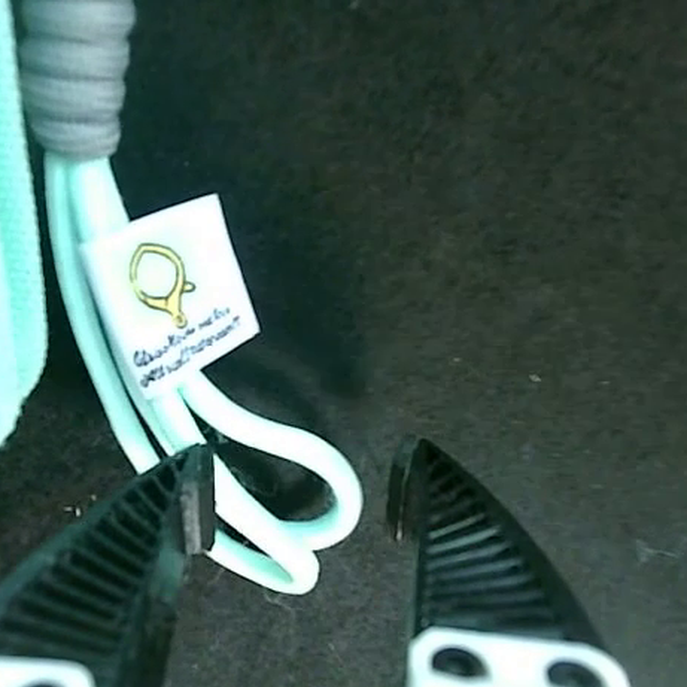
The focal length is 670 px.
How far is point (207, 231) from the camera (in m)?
0.125
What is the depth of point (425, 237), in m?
0.138
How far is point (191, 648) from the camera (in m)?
0.155
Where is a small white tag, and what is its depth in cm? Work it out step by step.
Position in the image: (167, 282)
Edge pixels: (146, 217), (197, 370)
Size in the image = √((197 - 146)² + (370 - 217)²) = 161 px
Physical size ≈ 2.9 cm
Depth = focal length · physical size / size in the image = 670 · 2.9 / 161 = 12.1 cm
